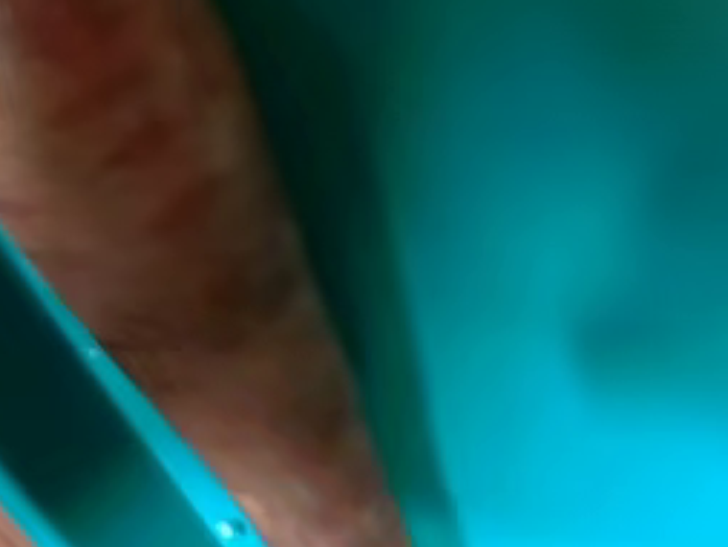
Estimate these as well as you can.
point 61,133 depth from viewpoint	7.1 centimeters
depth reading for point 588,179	10.7 centimeters
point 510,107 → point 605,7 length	1.3 centimeters
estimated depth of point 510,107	10.2 centimeters
